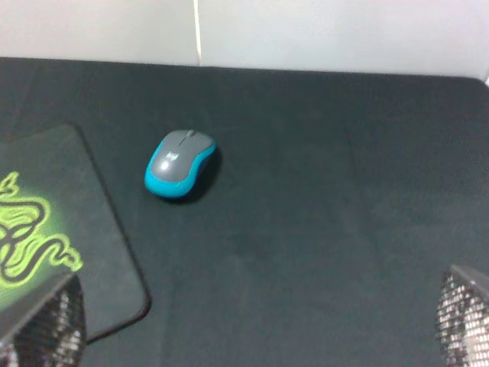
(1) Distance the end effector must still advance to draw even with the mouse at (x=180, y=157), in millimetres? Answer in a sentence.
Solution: Projected onto the approach axis, the distance from the fingertips to the mouse at (x=180, y=157) comes to 367 mm.
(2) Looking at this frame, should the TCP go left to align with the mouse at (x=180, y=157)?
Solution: Yes
